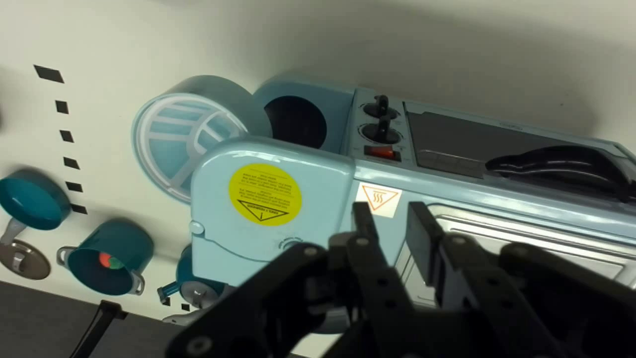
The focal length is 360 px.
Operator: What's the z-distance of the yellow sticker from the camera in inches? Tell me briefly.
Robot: The yellow sticker lies at roughly 12.4 inches from the camera.
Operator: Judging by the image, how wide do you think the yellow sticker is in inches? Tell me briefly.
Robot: The yellow sticker has a width of 2.5 inches.
